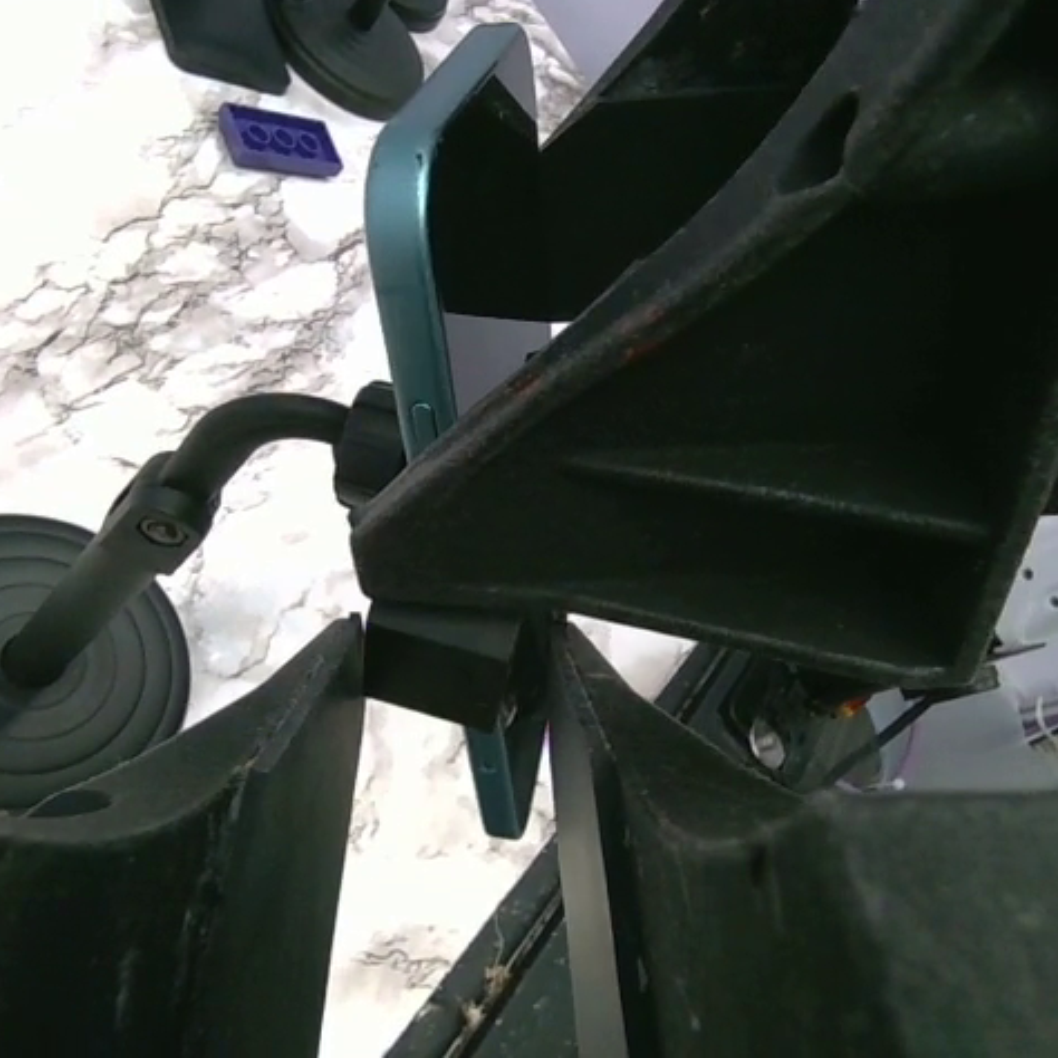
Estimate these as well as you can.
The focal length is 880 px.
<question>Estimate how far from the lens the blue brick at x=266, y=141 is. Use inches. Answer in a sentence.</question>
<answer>The blue brick at x=266, y=141 lies at roughly 18.1 in from the camera.</answer>
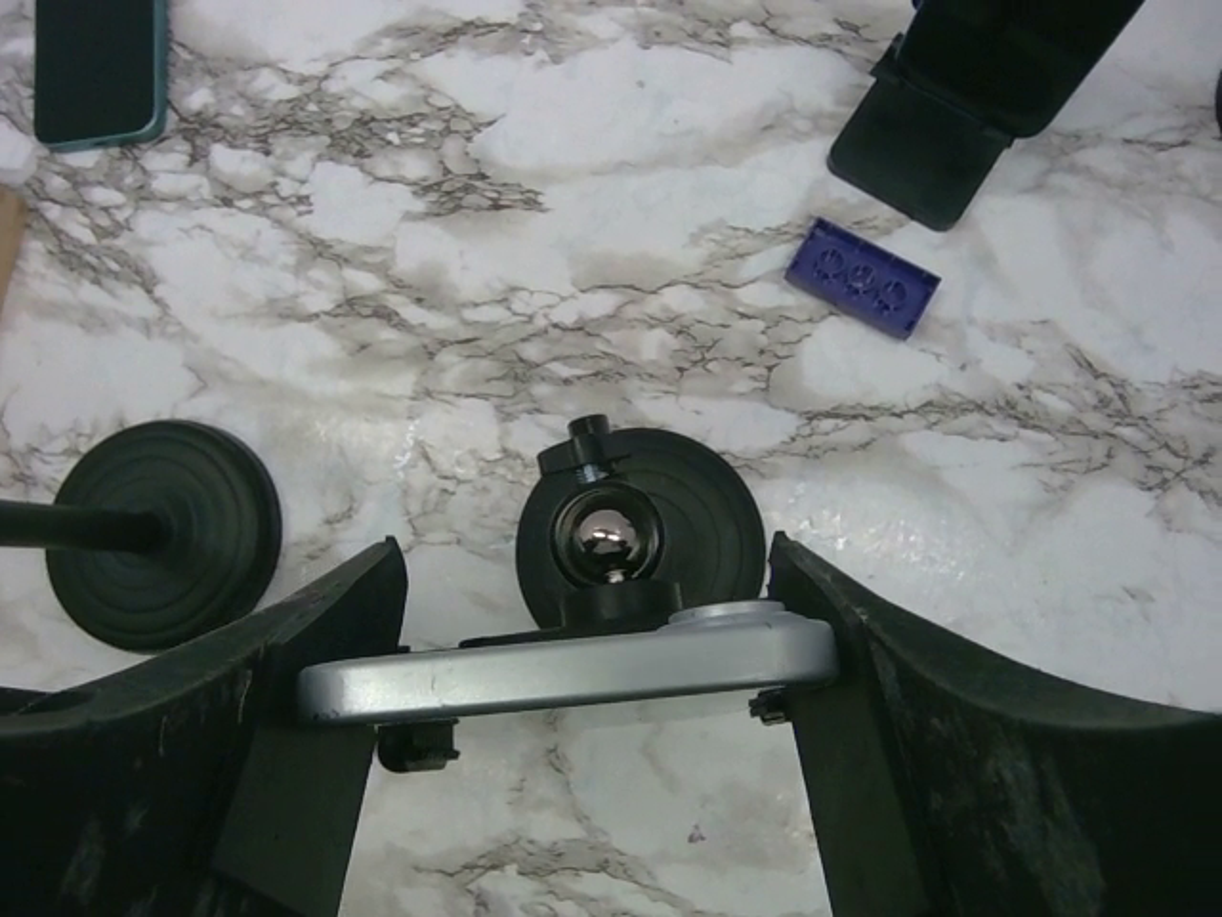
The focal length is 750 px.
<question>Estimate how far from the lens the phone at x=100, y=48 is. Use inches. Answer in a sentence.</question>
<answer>The phone at x=100, y=48 lies at roughly 15.7 in from the camera.</answer>
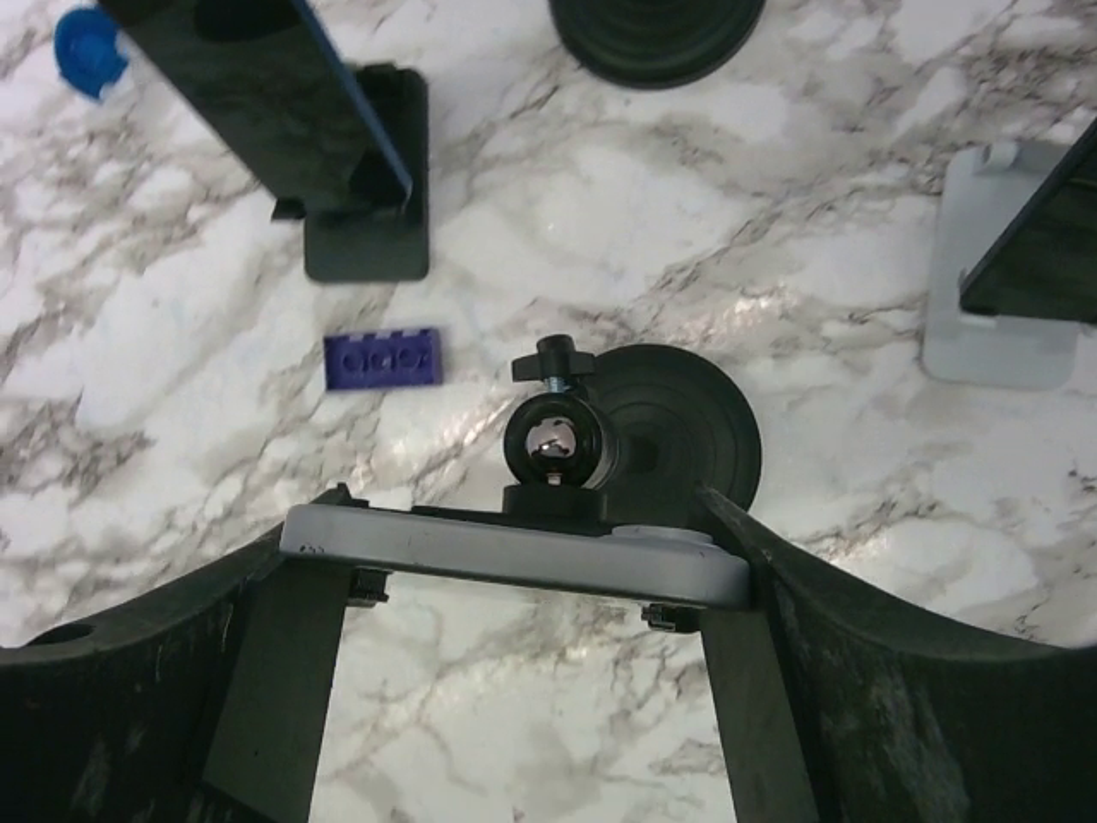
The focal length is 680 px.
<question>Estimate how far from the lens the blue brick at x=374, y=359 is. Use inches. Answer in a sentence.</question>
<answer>The blue brick at x=374, y=359 lies at roughly 14.5 in from the camera.</answer>
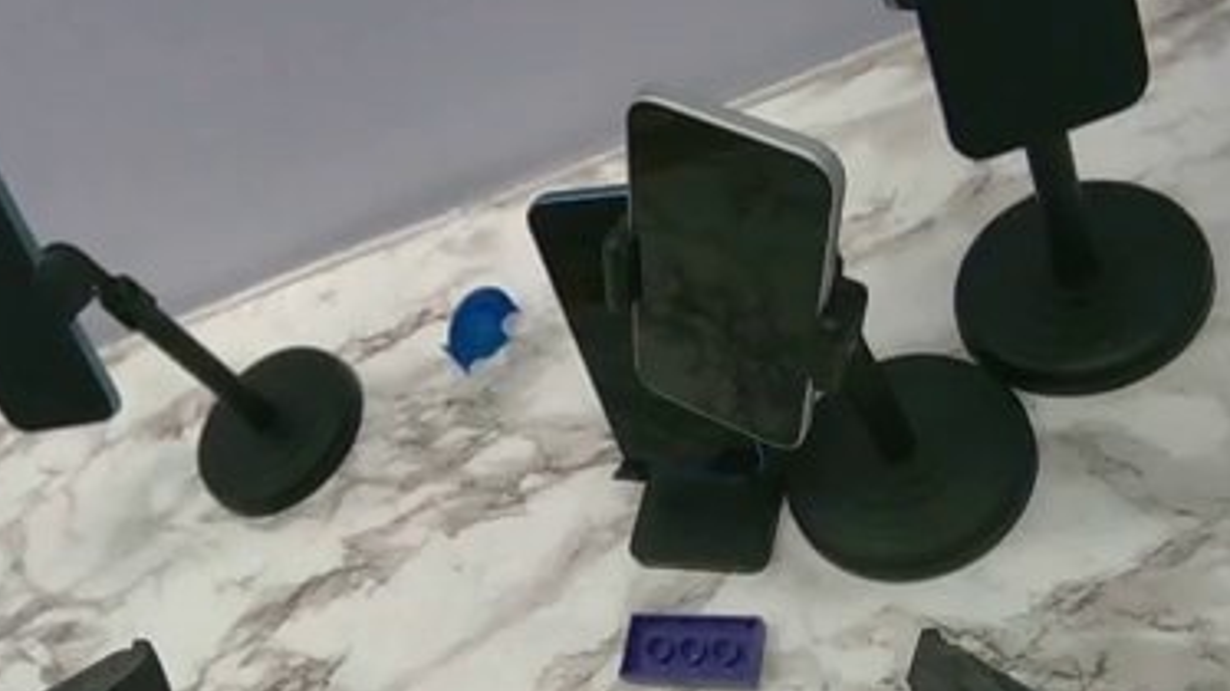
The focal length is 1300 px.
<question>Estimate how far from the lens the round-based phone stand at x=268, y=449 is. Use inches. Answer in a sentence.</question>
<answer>The round-based phone stand at x=268, y=449 lies at roughly 30.1 in from the camera.</answer>
